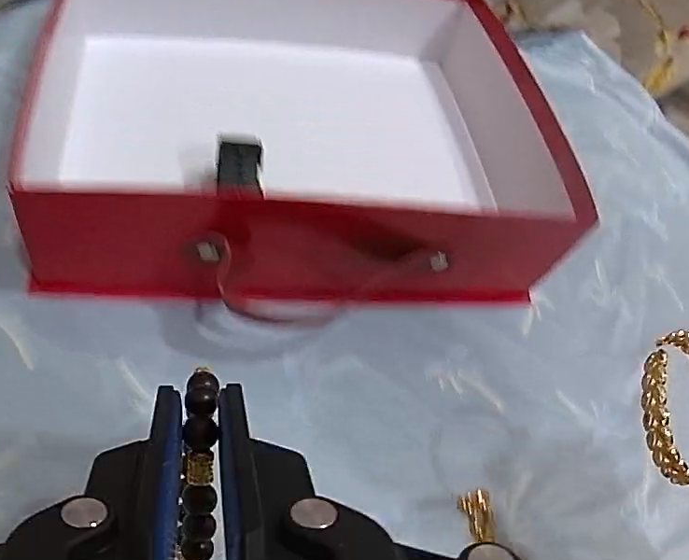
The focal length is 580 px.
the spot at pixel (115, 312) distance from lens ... 29.9 cm.
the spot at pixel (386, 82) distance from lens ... 47.1 cm.
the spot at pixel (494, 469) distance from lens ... 30.4 cm.
